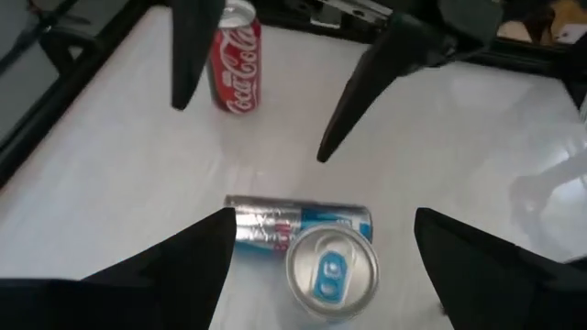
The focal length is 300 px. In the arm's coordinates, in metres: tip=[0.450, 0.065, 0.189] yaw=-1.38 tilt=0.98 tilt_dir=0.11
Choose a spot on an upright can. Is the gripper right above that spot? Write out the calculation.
Upright can: at (331, 269)
Going straight down, the gripper lands at: (303, 267)
Offset right in the picture ~ 0.015 m
Offset up in the picture ~ -0.001 m
Picture right, in the arm's axes = (cos(yaw), sin(yaw)) = (cos(-1.38), sin(-1.38)) = (0.190, -0.982)
Picture up, in the arm's axes = (-sin(yaw), cos(yaw)) = (0.982, 0.190)
Move = offset right * picture right + offset up * picture up = 0.015 * (0.190, -0.982) + (-0.001) * (0.982, 0.190) = (0.002, -0.015) m
New position = tip + move = (0.450, 0.065) + (0.002, -0.015) = (0.452, 0.050) m
Distance to move = sqrt(0.002**2 + (-0.015)**2) = 0.015 m
Lined up (within 0.02 m)? 0.015 < 0.02, so yes
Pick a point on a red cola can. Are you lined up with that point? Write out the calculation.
Red cola can: at (238, 67)
Going straight down, the gripper lands at: (303, 267)
Offset right in the picture ~ -0.062 m
Offset up in the picture ~ 0.229 m
Picture right, in the arm's axes = (cos(yaw), sin(yaw)) = (cos(-1.38), sin(-1.38)) = (0.190, -0.982)
Picture up, in the arm's axes = (-sin(yaw), cos(yaw)) = (0.982, 0.190)
Move = offset right * picture right + offset up * picture up = -0.062 * (0.190, -0.982) + 0.229 * (0.982, 0.190) = (0.213, 0.104) m
New position = tip + move = (0.450, 0.065) + (0.213, 0.104) = (0.663, 0.169) m
Distance to move = sqrt(0.213**2 + 0.104**2) = 0.237 m
Lined up (within 0.02 m)? 0.237 >= 0.02, so no
